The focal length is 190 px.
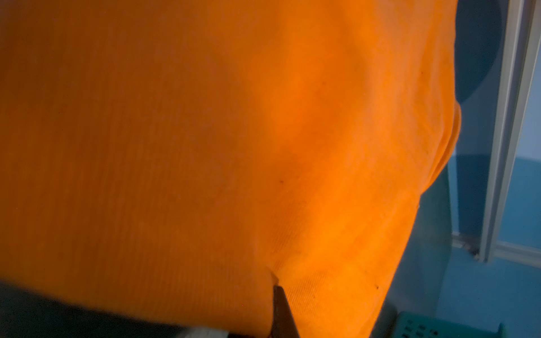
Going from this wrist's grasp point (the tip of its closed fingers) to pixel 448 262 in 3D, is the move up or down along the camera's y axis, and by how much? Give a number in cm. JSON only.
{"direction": "down", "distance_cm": 23.3}

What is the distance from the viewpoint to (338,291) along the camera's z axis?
0.401 feet

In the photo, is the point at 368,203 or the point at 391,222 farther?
the point at 391,222

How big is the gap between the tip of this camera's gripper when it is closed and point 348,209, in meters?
0.059

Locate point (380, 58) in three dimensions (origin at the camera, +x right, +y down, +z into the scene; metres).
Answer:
(0.063, -0.060, 0.105)

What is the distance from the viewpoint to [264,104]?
0.075 metres

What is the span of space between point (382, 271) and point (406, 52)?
0.148 meters

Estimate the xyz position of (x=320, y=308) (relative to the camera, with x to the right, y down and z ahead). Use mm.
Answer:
(32, 78, 116)

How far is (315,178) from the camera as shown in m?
0.092

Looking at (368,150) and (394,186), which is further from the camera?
(394,186)

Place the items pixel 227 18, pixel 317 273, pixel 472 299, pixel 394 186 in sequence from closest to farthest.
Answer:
pixel 227 18 → pixel 317 273 → pixel 394 186 → pixel 472 299

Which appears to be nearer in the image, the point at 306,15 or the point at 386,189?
the point at 306,15

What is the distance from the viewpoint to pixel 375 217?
0.422ft

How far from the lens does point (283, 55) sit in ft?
0.243

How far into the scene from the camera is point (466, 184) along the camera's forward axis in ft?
1.644

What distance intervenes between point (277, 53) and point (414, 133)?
0.137m

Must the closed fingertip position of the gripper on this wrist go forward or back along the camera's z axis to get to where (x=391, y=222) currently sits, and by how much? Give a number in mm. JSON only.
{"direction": "forward", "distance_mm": 47}

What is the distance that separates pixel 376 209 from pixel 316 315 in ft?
0.243

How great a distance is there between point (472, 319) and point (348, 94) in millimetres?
836

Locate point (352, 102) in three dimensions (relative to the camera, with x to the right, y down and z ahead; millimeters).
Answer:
(41, -32, 93)

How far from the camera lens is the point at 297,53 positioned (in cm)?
7.7

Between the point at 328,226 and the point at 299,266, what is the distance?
0.026 m

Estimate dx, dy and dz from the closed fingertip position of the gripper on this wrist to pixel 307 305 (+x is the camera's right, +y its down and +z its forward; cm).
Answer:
(2.3, 2.2, 1.5)

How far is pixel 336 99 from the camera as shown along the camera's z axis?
8.9cm

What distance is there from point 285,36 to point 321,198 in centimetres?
6.9

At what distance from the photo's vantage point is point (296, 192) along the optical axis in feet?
0.297

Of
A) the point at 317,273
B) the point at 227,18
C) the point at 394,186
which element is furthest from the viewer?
the point at 394,186
